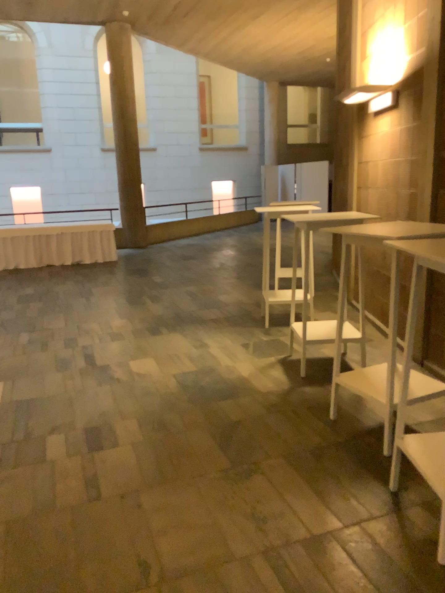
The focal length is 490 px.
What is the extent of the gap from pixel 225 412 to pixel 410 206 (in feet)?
7.16

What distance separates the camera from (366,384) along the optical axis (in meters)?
2.80

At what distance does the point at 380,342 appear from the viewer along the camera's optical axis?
3.82 meters

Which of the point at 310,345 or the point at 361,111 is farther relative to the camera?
the point at 361,111

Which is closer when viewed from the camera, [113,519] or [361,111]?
[113,519]

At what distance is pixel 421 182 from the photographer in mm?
3627

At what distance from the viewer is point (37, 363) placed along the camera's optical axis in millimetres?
4086

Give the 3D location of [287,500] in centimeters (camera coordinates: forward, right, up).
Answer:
(224, 30, -97)

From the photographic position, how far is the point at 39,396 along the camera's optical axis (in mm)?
3457

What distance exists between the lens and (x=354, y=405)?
2.88 metres

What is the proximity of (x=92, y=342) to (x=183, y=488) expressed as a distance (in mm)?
2458

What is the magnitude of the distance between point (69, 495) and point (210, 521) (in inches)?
28.0

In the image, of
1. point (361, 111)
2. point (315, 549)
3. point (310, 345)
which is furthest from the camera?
point (361, 111)

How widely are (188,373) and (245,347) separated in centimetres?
71

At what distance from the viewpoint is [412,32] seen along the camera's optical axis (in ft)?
11.4

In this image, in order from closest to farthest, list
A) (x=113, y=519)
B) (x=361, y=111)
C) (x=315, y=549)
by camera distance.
(x=315, y=549), (x=113, y=519), (x=361, y=111)

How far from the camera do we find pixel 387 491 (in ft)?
7.42

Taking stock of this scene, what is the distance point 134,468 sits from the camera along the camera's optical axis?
100 inches

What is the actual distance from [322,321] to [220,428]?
4.81 feet

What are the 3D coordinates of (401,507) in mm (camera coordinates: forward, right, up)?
(2164, 800, -970)

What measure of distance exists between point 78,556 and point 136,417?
3.87 feet

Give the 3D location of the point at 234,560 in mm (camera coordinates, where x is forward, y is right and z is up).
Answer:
(1902, 49, -1061)
